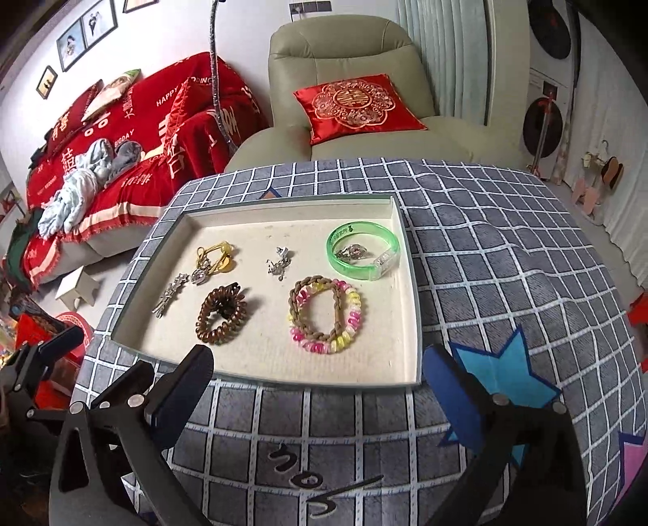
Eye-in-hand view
nearer the camera, the spot at (332, 134) or the silver charm @ (280, 263) - the silver charm @ (280, 263)
nearer the camera, the spot at (470, 303) or the silver hair clip @ (167, 297) - the spot at (470, 303)
nearer the camera, the shallow cream tray @ (404, 252) or the spot at (350, 397) - the spot at (350, 397)
nearer the camera, the table @ (506, 259) or the spot at (214, 157) - the table @ (506, 259)
